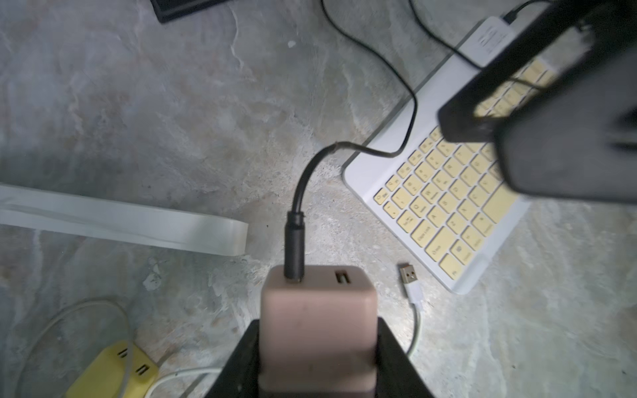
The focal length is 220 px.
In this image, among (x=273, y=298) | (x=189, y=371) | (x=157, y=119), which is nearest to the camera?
(x=273, y=298)

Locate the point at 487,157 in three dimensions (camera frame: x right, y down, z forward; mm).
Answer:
(169, -41, 217)

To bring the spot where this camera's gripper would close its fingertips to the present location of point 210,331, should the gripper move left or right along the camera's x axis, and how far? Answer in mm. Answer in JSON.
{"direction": "left", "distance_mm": 86}

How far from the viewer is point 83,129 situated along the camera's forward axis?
8.12 inches

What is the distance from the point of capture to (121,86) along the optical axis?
214 mm

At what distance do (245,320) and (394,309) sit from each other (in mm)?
128

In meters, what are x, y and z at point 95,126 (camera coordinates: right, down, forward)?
(-0.204, -0.067, 0.207)

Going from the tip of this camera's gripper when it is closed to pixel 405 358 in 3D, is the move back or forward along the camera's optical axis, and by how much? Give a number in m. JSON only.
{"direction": "back", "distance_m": 0.025}

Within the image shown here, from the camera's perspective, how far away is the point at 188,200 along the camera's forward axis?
0.658 ft

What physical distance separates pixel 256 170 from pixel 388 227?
13.0 cm

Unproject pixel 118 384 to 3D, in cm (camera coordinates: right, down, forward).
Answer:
(-13.6, 11.8, 15.5)

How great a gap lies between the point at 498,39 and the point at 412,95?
0.12m

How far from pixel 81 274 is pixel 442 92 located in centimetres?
36.6

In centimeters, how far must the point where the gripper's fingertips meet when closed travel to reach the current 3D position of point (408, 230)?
13.9

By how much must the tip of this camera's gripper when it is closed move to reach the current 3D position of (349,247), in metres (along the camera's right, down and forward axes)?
(0.032, -0.012, 0.106)

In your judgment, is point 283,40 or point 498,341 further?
point 283,40

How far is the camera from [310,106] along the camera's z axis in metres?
0.22

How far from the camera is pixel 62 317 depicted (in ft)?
0.60

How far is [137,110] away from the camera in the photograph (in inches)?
8.33

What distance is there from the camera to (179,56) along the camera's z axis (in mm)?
222

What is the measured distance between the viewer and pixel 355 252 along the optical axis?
0.20 meters

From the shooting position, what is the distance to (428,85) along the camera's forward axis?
0.23 m

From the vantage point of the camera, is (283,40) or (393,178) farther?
(283,40)

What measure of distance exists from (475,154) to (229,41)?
0.27 metres

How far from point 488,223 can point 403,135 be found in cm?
11.0

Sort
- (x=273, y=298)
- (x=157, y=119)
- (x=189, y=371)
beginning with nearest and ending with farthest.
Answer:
(x=273, y=298) < (x=189, y=371) < (x=157, y=119)
